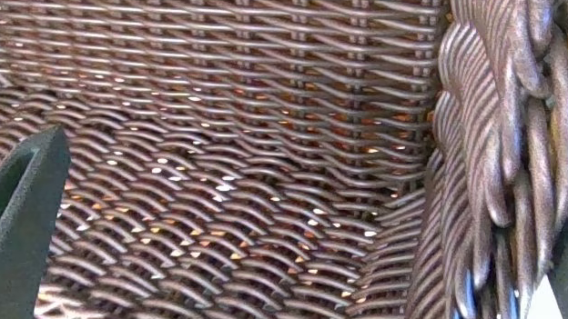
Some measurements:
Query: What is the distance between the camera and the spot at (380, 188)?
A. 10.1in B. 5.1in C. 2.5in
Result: A.
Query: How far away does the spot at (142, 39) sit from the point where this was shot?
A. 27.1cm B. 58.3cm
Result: A.
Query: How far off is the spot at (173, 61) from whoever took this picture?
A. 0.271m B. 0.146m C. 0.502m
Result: A.
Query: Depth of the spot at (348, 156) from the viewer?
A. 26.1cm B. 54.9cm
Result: A.
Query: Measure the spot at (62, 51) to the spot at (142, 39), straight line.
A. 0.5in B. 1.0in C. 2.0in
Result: C.
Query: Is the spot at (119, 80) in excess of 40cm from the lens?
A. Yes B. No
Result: B.
